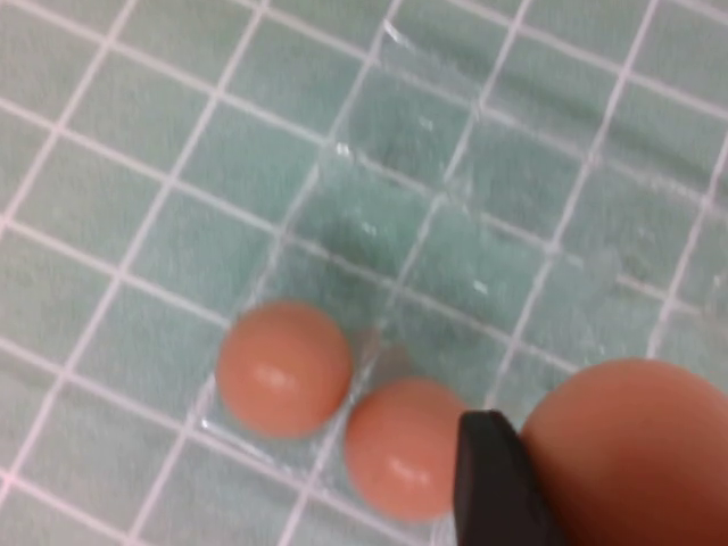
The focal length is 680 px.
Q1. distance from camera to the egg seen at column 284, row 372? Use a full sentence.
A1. The z-distance from the camera to the egg seen at column 284, row 372 is 20.6 cm.

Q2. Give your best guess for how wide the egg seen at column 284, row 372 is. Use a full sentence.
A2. The real width of the egg seen at column 284, row 372 is roughly 4.2 cm.

